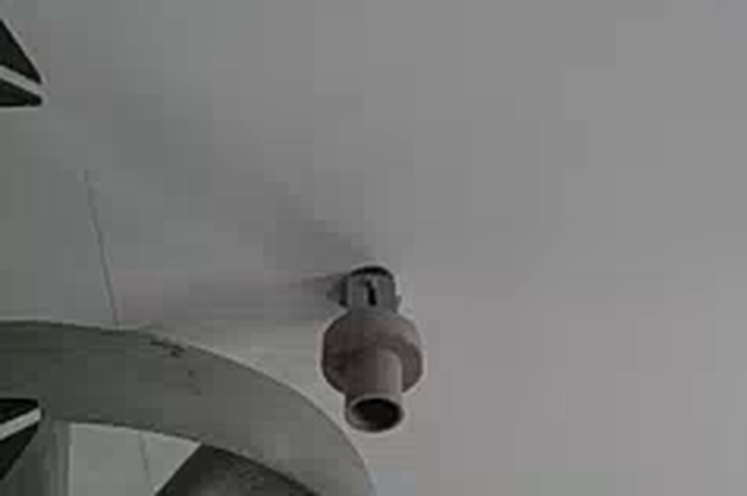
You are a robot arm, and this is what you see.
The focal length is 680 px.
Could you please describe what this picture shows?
A small grayish fitting with a hollow end and a round collar is on a plain gray surface, with part of a large curved gray rim at the lower left and dark gripper tips at the left edge.

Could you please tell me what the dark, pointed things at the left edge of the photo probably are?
Probably the gripper's finger tips

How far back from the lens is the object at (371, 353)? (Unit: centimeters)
It's roughly 43.6 cm from the lens.

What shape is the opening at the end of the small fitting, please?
Round

